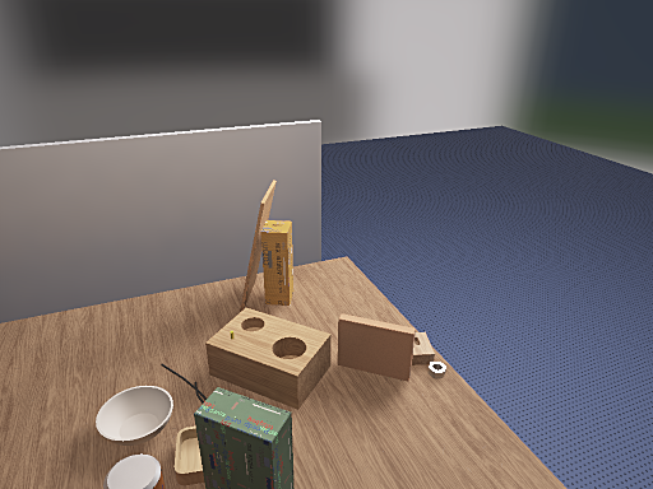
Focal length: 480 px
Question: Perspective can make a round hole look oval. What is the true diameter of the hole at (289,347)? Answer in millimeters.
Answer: 54 mm

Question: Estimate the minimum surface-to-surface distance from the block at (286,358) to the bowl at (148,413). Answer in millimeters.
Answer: 85 mm

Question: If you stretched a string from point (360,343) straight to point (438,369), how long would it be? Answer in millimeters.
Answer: 143 mm

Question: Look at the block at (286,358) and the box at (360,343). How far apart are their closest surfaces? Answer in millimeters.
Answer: 11 mm

